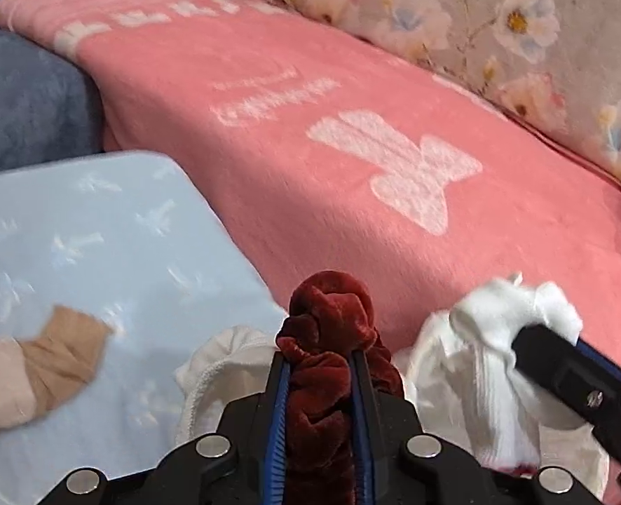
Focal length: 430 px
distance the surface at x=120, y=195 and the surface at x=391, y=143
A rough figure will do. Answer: roughly 0.38 meters
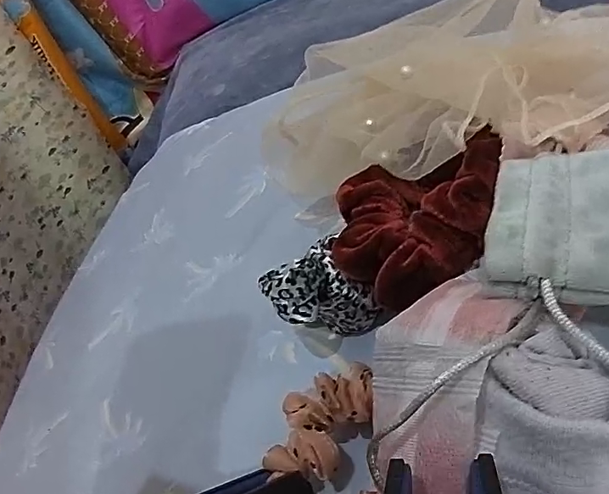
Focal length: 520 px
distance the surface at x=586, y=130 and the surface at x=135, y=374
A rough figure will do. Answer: roughly 0.25 meters
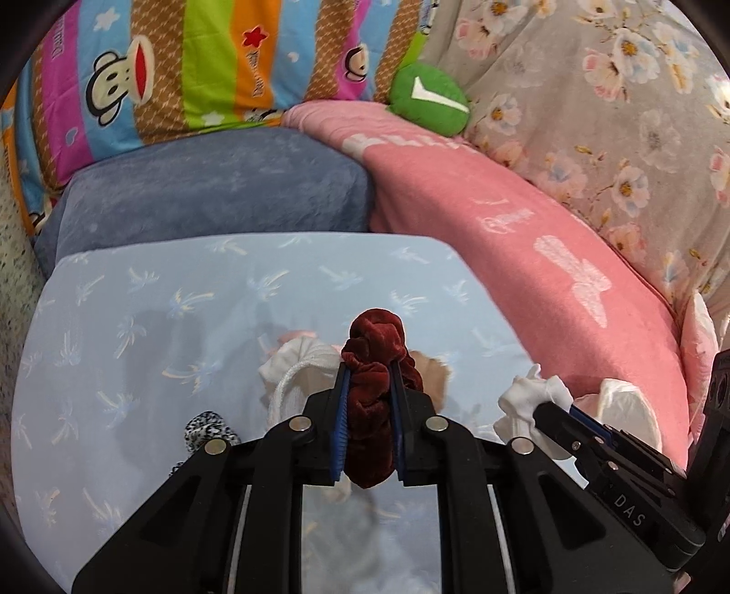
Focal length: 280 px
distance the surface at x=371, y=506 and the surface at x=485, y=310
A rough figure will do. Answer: roughly 0.29 meters
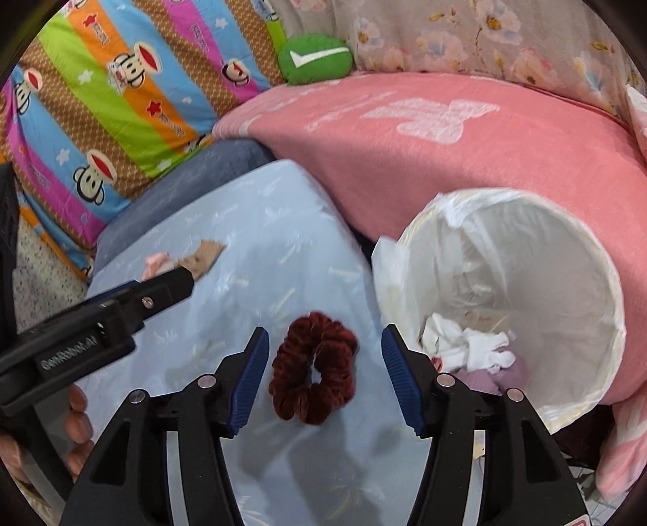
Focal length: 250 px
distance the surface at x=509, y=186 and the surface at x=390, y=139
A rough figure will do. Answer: roughly 0.19 meters
